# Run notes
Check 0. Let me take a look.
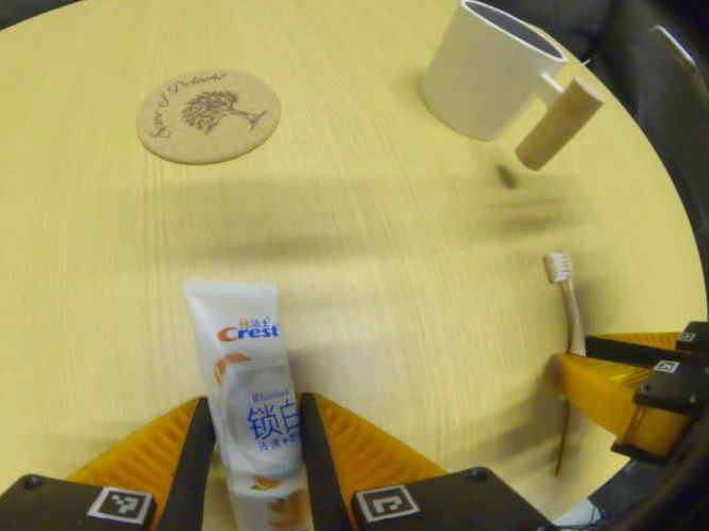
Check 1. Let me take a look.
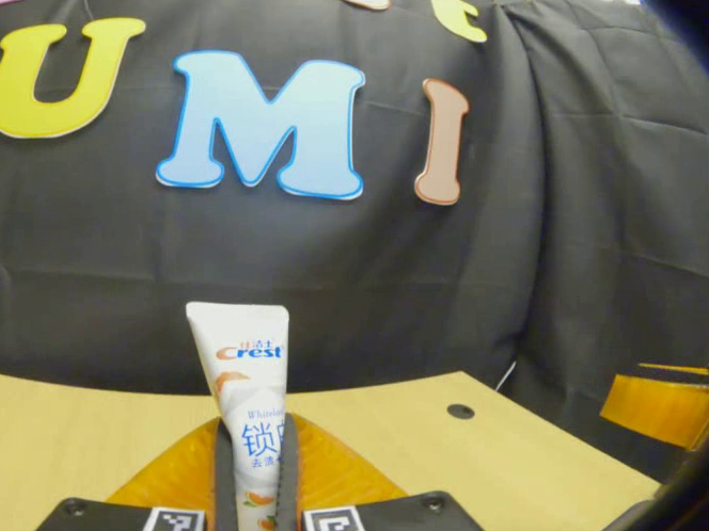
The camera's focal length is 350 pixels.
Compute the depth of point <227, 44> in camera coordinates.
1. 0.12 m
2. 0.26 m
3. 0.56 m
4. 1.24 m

3

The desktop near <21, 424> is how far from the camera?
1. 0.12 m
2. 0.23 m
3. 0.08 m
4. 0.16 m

2

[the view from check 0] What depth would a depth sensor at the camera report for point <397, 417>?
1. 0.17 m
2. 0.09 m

1

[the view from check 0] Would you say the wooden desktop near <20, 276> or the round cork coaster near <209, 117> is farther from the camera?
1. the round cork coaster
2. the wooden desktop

1

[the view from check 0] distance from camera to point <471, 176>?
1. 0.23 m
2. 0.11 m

1

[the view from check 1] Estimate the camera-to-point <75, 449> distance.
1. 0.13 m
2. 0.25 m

2

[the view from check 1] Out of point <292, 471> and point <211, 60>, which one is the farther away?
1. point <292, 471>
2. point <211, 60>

2

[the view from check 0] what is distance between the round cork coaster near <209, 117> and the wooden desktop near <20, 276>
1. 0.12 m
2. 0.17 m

2

